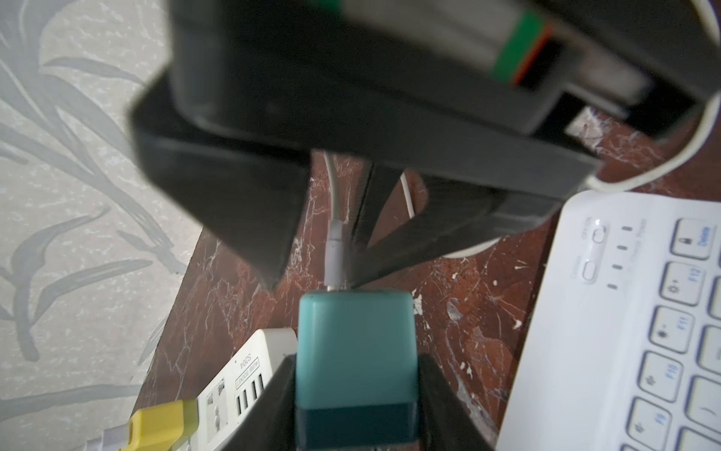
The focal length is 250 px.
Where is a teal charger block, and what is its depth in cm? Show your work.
Position in the image: (356, 360)
Opposite edges: (296, 371), (417, 367)
Apparent size = sqrt((417 - 296)**2 + (371 - 367)**2) = 121 px
Real size ~ 3.8 cm
Distance = focal length * real size / apparent size = 250 * 3.8 / 121 = 7.9 cm
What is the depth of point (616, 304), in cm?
10.5
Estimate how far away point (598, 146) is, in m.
0.126
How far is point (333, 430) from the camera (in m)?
0.074
